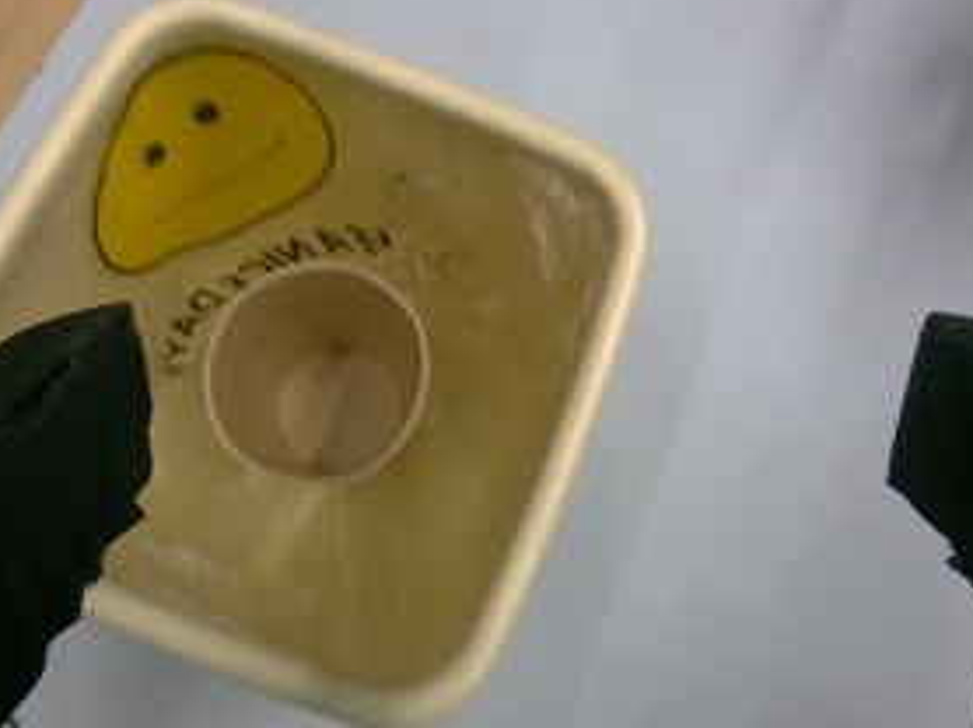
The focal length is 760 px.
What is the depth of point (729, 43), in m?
0.39
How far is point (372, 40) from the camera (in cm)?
37.5
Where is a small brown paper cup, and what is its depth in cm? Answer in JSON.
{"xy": [313, 369], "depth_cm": 32.4}
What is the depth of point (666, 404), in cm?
34.0
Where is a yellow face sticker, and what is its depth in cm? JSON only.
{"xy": [211, 180], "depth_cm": 25.5}
